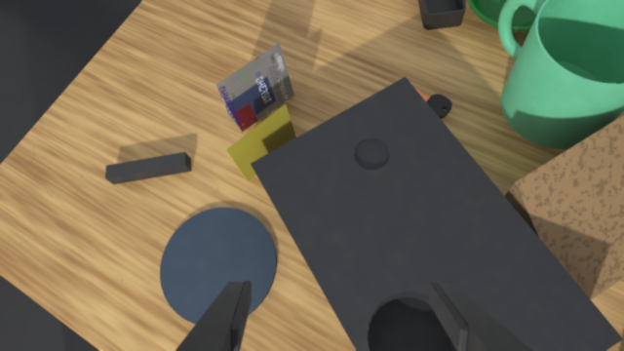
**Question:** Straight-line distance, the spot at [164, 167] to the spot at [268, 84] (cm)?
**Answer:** 11.2 centimetres.

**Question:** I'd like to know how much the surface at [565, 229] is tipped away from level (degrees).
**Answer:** 36°.

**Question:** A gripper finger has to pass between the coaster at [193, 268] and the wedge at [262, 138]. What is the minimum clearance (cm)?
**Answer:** 2.6 centimetres.

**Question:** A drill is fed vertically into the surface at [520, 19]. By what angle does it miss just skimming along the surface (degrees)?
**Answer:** 87°.

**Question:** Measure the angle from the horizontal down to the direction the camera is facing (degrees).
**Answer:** 66°.

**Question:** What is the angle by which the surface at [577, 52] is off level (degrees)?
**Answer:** 89°.

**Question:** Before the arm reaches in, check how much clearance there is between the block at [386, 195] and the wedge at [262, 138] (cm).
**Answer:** 1.7 centimetres.

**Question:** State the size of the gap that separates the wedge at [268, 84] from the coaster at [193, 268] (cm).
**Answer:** 7.2 centimetres.

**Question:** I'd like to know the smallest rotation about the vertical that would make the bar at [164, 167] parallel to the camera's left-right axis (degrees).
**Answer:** 7°.

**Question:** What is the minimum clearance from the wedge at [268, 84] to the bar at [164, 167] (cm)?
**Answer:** 5.0 centimetres.

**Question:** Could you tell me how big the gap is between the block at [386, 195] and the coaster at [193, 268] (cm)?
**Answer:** 1.4 centimetres.

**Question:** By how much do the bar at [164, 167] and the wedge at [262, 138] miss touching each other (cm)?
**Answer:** 4.4 centimetres.

